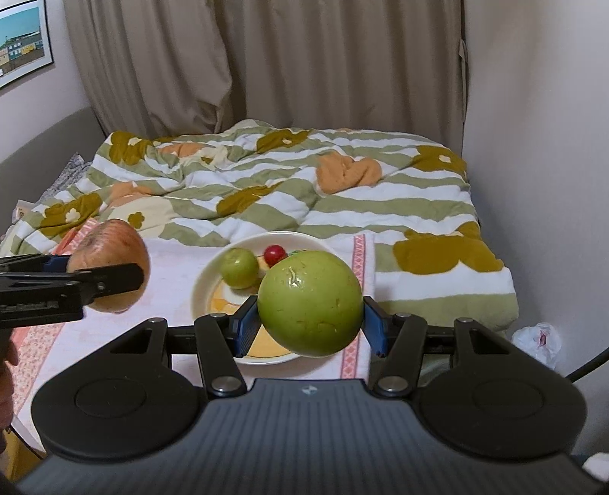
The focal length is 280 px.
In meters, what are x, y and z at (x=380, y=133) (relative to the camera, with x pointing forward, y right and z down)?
(1.174, 0.317, -0.442)

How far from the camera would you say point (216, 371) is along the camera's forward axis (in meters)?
0.06

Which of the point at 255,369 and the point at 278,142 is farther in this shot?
the point at 278,142

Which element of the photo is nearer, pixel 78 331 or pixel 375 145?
pixel 78 331

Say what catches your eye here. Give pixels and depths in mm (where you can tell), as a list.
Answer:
- smaller green apple (239,267): 341 mm
- red cherry tomato (275,254)
- rumpled green-striped quilt (267,183)
- wall (533,152): 580 mm
- white plastic bag (539,339): 469 mm
- cream plate (202,289): 349 mm

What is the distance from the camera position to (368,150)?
106.6 cm

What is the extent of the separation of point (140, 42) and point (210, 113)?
613mm

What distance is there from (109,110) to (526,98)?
2086 mm

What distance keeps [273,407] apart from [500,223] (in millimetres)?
1020

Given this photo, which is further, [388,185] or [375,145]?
[375,145]

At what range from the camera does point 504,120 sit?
2.352 feet

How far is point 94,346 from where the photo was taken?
0.999 feet

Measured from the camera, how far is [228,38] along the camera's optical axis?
3.601ft

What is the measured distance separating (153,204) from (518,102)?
47.83 inches

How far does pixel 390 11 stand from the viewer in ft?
3.06

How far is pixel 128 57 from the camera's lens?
1.14 m

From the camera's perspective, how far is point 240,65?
1206 mm

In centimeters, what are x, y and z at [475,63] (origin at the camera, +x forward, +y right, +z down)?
(84.3, 67.1, -68.4)
